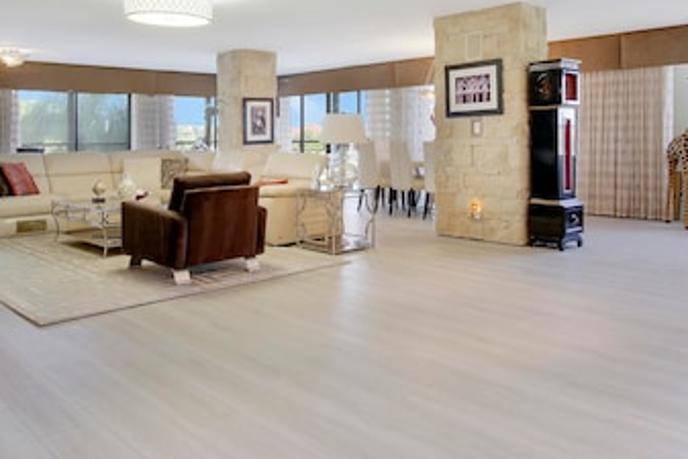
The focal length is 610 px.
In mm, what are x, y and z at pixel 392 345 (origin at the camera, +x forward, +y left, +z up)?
(3282, -249, -588)

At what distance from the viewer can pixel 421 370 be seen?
2954mm

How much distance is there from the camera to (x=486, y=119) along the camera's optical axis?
6.21 metres

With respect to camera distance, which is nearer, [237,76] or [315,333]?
[315,333]

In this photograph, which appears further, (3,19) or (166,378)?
(3,19)

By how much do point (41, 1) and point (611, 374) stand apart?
18.2 feet

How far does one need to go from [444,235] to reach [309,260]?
1912mm

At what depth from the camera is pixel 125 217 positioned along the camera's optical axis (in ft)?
16.4

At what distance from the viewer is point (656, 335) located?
348 cm

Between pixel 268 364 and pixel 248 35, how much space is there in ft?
17.9

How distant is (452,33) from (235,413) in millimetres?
5054

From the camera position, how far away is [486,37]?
6072mm

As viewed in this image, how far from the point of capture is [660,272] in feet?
16.5

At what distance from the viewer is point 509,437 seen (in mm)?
2332

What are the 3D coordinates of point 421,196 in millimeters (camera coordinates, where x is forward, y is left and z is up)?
(10324, -1295, 588)

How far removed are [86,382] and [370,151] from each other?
20.6 feet

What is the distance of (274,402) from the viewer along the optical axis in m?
2.59

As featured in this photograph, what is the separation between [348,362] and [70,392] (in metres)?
1.25

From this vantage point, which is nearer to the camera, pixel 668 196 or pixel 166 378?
pixel 166 378

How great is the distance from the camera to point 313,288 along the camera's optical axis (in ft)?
14.6

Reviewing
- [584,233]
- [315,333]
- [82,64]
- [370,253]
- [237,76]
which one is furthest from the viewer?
[82,64]

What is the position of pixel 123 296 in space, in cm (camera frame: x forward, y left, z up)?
(416, 150, -44)

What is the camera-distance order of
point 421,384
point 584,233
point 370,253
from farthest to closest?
point 584,233 > point 370,253 > point 421,384
